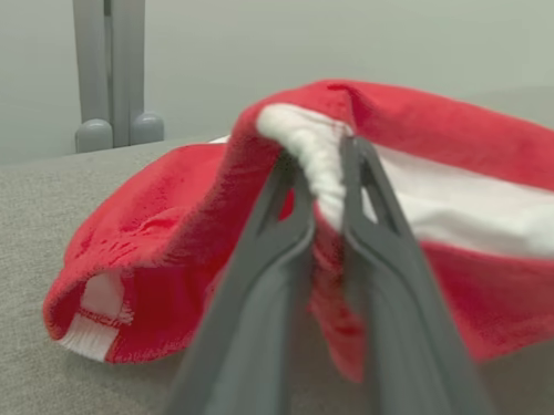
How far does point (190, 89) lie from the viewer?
701 mm

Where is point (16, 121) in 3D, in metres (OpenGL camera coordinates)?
(-0.295, 0.099, -0.618)

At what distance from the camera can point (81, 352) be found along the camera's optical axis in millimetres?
233

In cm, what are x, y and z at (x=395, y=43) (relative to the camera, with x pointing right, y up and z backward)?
(18.8, 25.9, -82.2)

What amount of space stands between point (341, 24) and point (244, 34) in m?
0.156

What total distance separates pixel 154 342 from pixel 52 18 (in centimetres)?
47.0

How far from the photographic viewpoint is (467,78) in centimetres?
95.4

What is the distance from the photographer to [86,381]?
23.5 cm

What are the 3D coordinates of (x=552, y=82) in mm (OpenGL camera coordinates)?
(590, 265, -1096)

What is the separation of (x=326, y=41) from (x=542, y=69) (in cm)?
56.3

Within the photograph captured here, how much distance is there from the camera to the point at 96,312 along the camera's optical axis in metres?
0.229

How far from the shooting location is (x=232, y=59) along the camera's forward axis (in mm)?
702

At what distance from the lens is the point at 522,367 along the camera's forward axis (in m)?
0.262

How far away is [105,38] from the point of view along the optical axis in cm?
61.5

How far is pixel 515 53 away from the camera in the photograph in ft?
3.241
